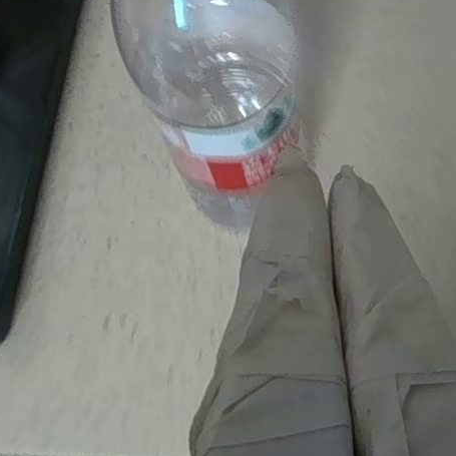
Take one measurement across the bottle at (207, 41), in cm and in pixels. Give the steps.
Actual span ≈ 5.6 cm
Edge pixels: (124, 62), (292, 21)
Span in the image = sqrt((292 - 124)^2 + (62 - 21)^2) = 173 px
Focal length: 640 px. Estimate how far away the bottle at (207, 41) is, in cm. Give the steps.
Depth = focal length * actual span / span in the image = 640 * 5.6 / 173 = 20.7 cm
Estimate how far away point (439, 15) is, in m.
0.353
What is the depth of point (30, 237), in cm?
34.0
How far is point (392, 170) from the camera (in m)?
0.326
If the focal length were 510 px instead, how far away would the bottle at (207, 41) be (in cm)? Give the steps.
Depth = focal length * actual span / span in the image = 510 * 5.6 / 173 = 16.5 cm
